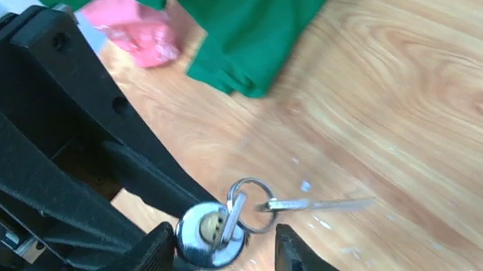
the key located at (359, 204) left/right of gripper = right
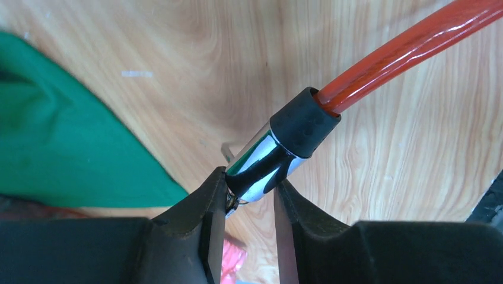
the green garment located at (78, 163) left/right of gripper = left
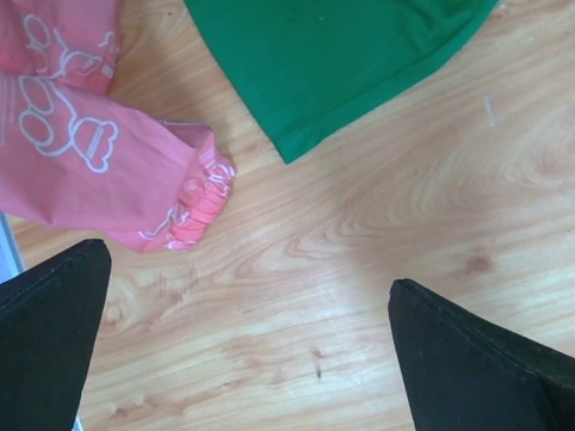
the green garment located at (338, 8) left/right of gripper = right
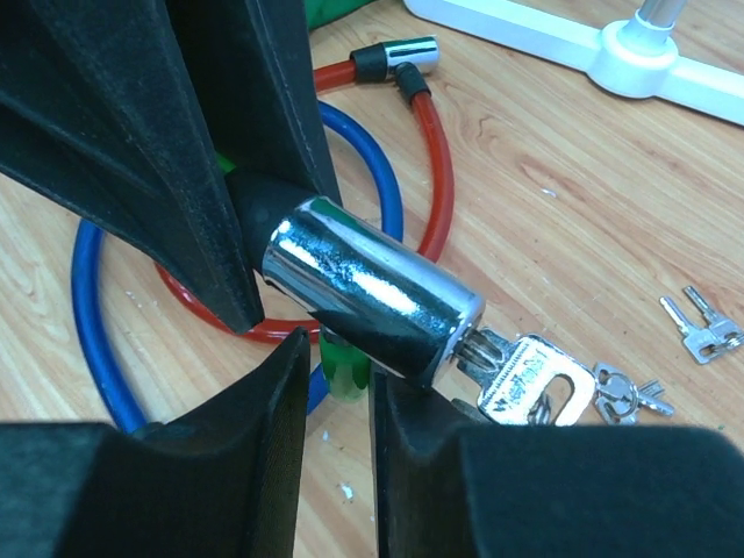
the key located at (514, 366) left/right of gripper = right
